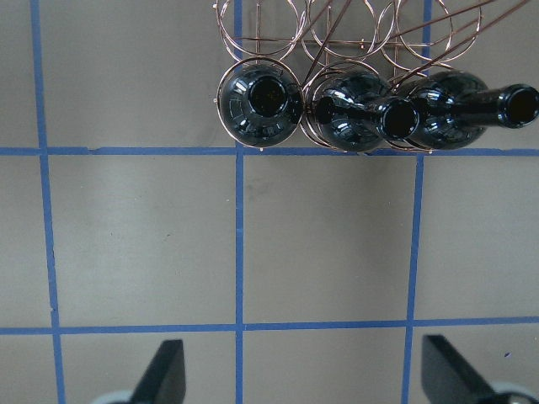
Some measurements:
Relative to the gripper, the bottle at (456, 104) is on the right.
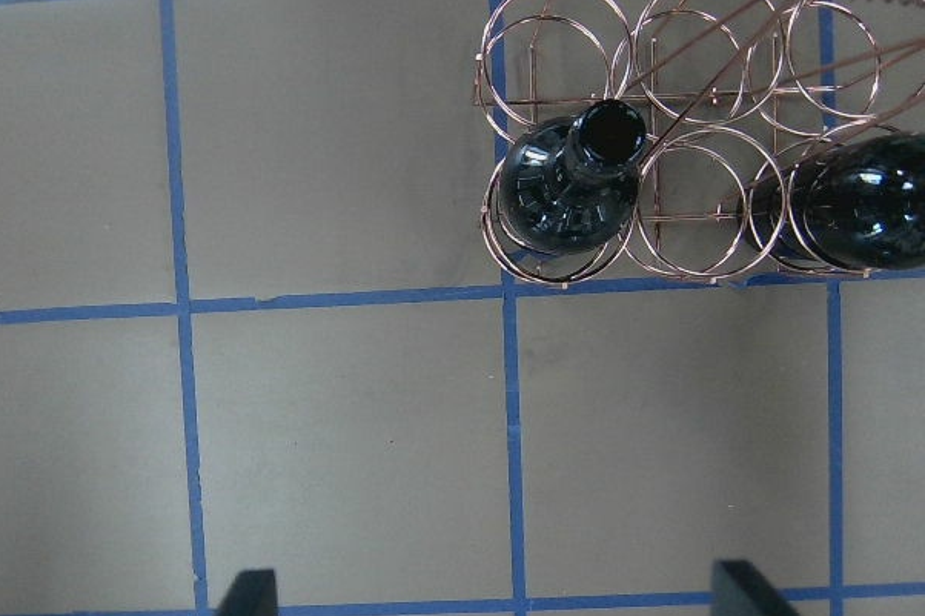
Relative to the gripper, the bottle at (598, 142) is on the right.
